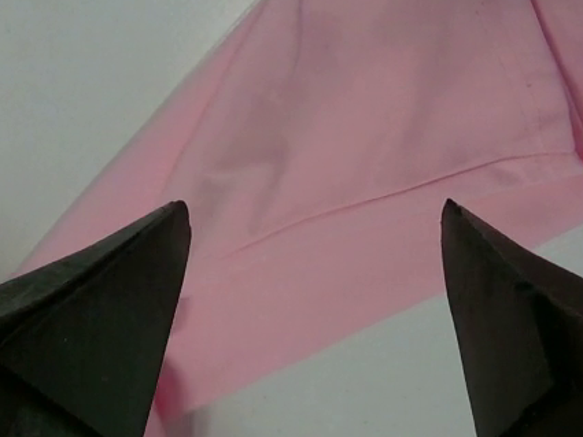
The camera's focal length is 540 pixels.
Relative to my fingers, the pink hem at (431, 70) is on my right.
